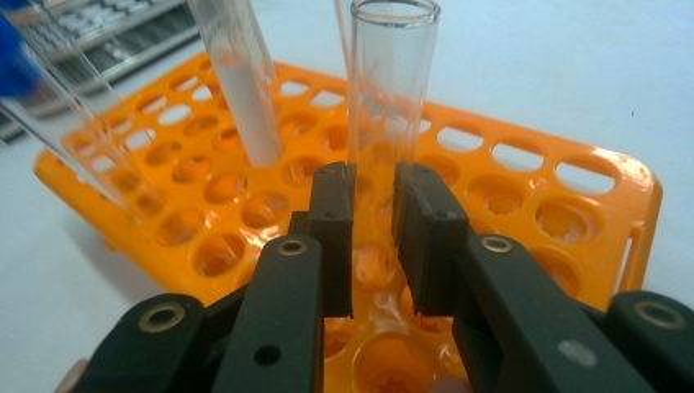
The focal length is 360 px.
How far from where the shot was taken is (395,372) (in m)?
0.086

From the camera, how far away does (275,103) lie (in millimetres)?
175

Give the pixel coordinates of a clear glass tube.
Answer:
(388,107)

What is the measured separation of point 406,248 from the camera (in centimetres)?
8.8

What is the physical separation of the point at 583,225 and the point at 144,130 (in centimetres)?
19.2

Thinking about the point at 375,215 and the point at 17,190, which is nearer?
the point at 375,215

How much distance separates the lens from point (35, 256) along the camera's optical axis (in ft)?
0.641

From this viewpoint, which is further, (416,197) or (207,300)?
(207,300)

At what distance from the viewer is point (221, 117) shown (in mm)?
173

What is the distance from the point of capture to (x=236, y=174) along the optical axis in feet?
0.478

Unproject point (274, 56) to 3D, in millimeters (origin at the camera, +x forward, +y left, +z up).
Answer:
(312, 64, 123)

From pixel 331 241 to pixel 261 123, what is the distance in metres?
0.070

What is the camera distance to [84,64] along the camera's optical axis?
0.288 meters

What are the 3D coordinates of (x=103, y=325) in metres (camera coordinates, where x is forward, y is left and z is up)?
(0.160, 0.110, -0.059)

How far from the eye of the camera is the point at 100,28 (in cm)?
29.2

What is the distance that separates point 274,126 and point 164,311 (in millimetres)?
89

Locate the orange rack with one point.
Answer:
(575, 174)

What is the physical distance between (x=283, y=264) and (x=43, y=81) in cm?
7.9

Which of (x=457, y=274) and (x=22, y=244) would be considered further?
(x=22, y=244)
